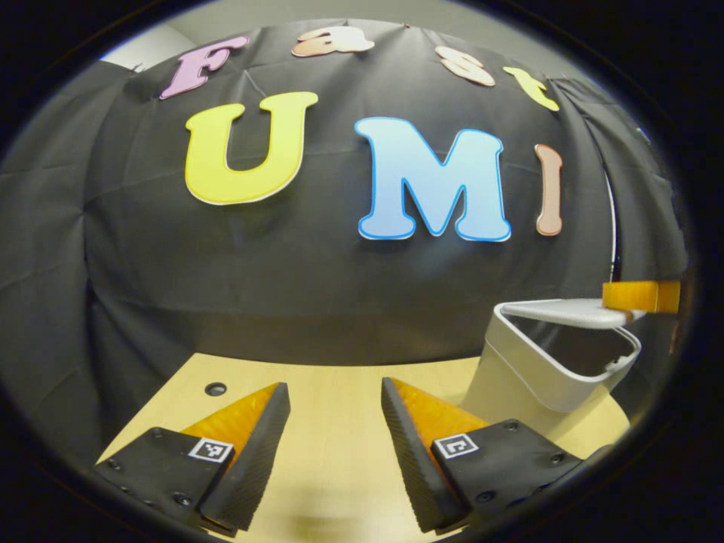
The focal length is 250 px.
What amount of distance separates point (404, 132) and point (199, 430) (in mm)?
517

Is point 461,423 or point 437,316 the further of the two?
point 437,316

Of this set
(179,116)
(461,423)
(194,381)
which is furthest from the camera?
(194,381)

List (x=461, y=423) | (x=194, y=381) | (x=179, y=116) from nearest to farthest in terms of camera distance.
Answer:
(x=461, y=423) < (x=179, y=116) < (x=194, y=381)

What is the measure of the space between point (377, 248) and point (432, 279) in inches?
5.43

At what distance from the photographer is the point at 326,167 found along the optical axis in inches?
16.22

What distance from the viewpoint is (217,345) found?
50.5 cm

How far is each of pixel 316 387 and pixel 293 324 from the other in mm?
184

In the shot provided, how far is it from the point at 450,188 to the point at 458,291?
0.248 metres

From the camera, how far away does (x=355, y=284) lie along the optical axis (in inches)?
18.96

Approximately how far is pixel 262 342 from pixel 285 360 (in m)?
0.080

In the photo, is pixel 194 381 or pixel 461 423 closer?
pixel 461 423

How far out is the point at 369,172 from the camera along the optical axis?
0.424 m

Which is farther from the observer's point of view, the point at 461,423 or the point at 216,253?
the point at 216,253

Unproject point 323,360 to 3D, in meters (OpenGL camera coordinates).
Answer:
(-0.088, -0.247, -0.544)

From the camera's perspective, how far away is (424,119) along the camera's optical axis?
37.2cm

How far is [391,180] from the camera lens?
0.410 m

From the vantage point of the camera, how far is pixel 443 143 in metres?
0.395

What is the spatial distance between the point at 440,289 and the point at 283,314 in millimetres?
342

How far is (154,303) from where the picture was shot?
0.438 m

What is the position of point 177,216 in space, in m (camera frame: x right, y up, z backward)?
(-0.399, 0.142, -0.404)

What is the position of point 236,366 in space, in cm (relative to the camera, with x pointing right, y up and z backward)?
(-32.5, -28.9, -52.9)

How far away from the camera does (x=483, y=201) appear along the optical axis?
435mm
